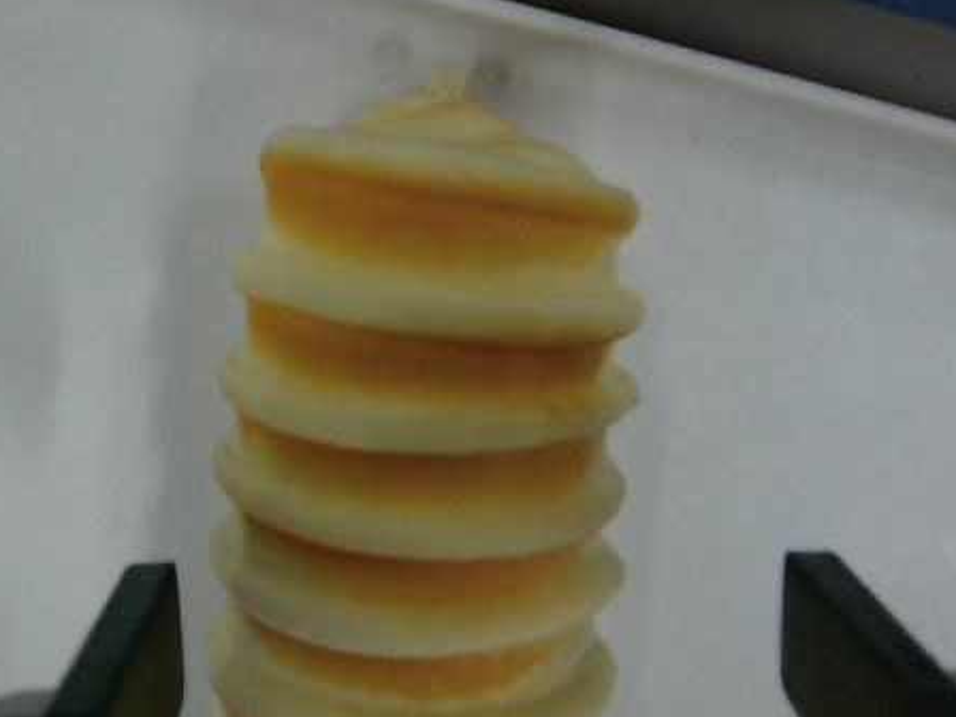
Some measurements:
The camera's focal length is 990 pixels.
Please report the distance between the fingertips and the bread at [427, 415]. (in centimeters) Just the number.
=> 4.2
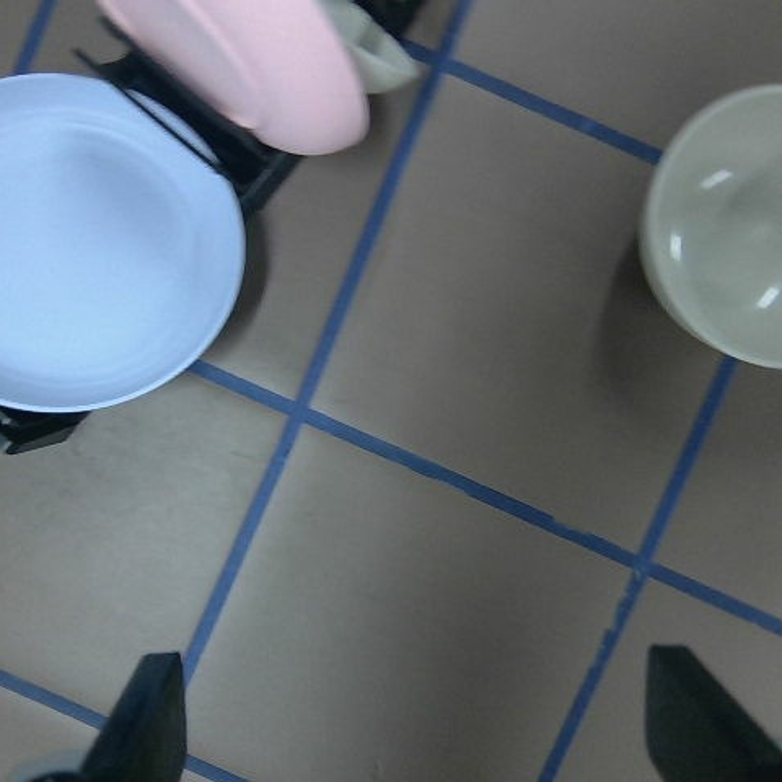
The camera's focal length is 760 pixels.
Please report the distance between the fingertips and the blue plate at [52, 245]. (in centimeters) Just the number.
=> 38.0
